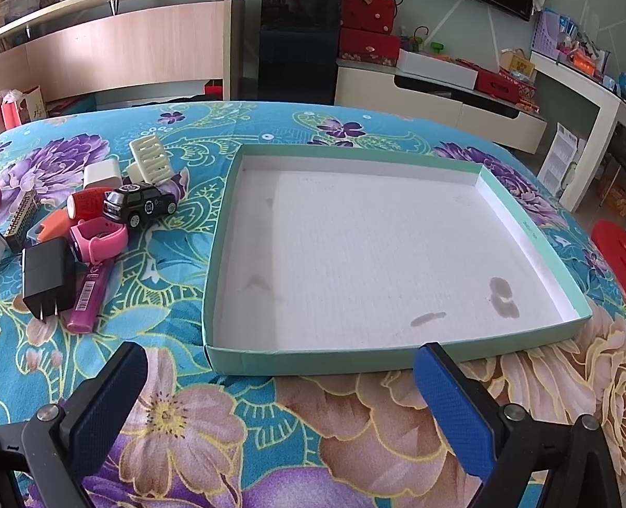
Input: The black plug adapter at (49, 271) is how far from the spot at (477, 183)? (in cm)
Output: The distance is about 44.9 cm.
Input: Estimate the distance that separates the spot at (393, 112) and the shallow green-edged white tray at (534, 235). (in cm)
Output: Just about 129.2 cm.
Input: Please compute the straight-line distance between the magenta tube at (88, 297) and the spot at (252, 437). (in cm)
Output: Around 14.3 cm.
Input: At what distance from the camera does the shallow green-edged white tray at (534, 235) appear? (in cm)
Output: It's 26.5 cm away.
